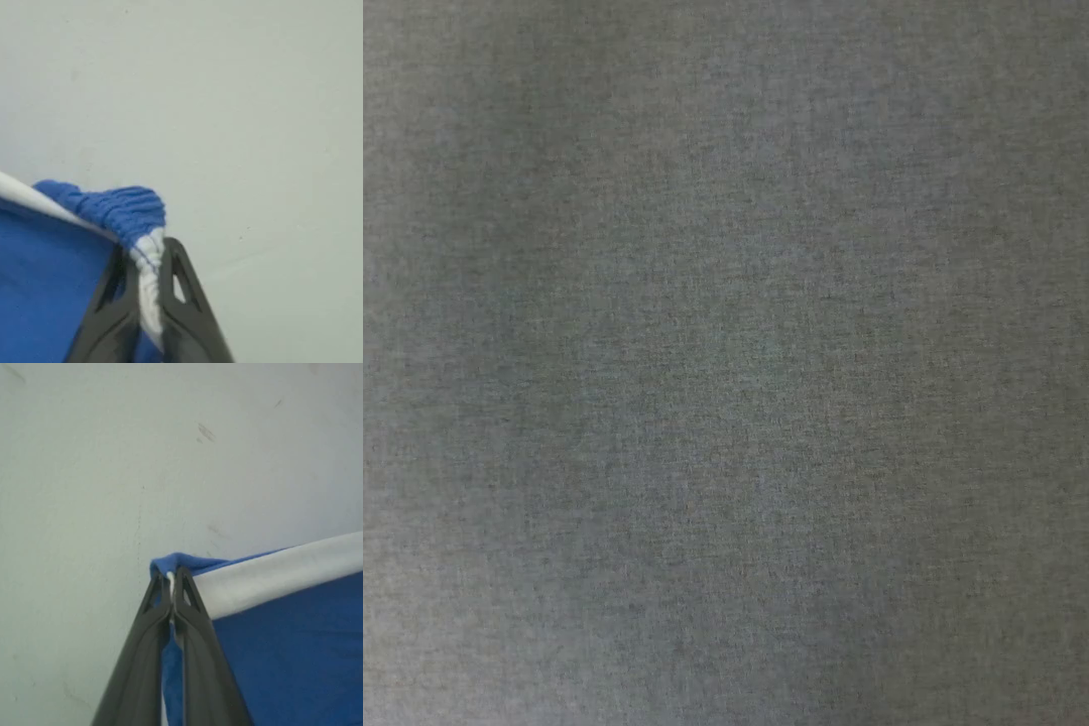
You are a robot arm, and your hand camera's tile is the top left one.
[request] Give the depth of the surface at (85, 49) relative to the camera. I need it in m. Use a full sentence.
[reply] The surface at (85, 49) has a depth from the camera of 0.186 m.
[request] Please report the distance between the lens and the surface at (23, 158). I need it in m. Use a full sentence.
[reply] The surface at (23, 158) is at a depth of 0.191 m.
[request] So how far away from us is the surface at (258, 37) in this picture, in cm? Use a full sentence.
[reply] From the lens, the surface at (258, 37) is about 17.9 cm away.
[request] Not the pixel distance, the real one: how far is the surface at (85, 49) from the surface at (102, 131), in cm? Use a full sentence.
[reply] The vector from the surface at (85, 49) to the surface at (102, 131) has a length of 3.8 cm.
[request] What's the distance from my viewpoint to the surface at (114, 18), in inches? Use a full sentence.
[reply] The z-distance from the camera to the surface at (114, 18) is 7.2 in.
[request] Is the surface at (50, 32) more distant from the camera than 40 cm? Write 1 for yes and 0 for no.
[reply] 0
